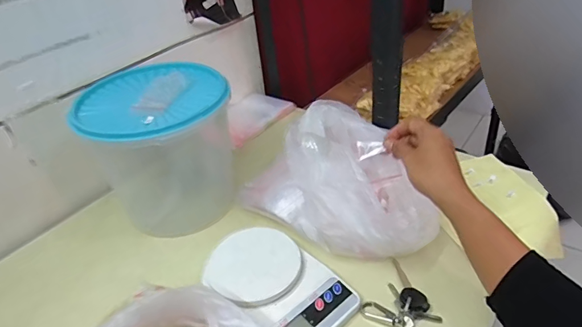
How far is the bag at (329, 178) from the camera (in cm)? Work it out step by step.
Edge pixels: (285, 135), (438, 233)
Actual size ≈ 25.5 cm
Size in pixels = √((438 − 285)² + (233 − 135)²) = 182 px
Focal length ≈ 410 px
Depth = focal length × actual size ÷ size in pixels = 410 × 25.5 ÷ 182 = 57.4 cm
